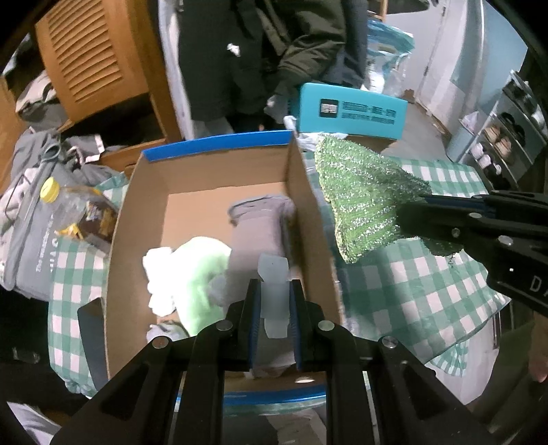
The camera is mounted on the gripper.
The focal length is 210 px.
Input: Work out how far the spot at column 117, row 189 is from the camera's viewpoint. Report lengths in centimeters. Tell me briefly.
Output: 35 centimeters.
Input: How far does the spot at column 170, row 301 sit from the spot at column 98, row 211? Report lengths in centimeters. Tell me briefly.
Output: Approximately 16 centimeters.
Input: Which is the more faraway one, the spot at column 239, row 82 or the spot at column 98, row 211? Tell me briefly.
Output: The spot at column 239, row 82.
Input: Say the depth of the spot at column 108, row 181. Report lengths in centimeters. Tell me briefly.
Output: About 44 centimeters from the camera.
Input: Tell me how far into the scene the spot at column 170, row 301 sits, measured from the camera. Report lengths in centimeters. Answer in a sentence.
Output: The spot at column 170, row 301 sits about 24 centimeters away.
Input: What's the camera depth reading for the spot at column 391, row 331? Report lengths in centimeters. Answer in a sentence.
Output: The depth is 24 centimeters.
